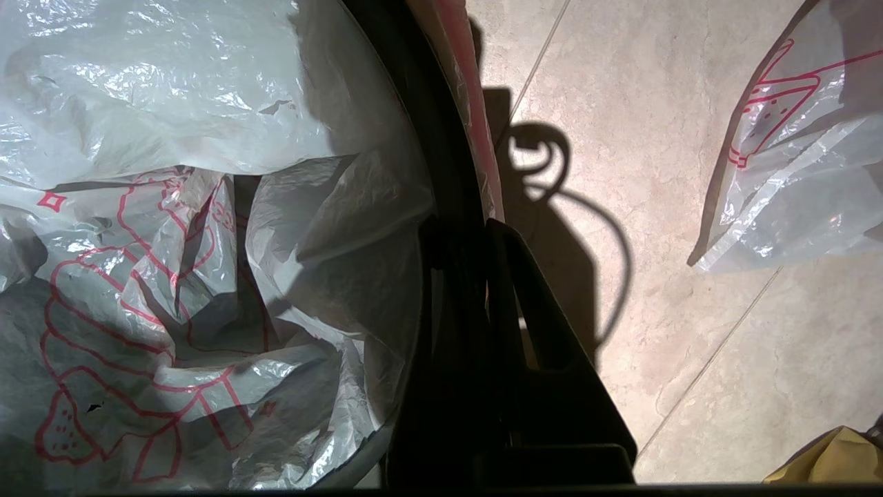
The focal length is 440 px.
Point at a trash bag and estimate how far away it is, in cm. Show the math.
Pixel: (798, 212)
Edges: (789, 33), (789, 263)
Apparent size = 263 - 33 = 230 px
Actual size ≈ 18.6 cm
Distance = focal length * actual size / apparent size = 440 * 18.6 / 230 = 35.6 cm
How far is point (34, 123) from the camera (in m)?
0.15
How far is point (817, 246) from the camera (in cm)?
36.1
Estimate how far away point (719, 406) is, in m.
0.48
